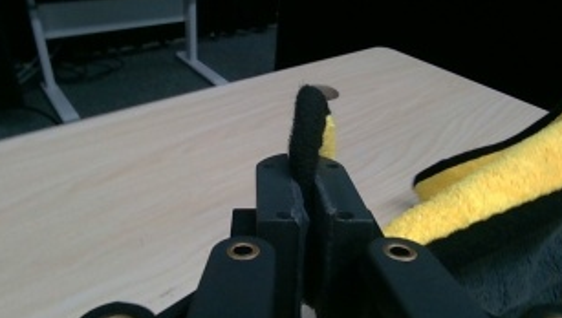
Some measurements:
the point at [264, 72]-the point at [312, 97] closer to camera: point at [312, 97]
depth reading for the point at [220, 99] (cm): 51.2
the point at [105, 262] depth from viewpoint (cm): 28.7
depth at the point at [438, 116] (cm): 53.3
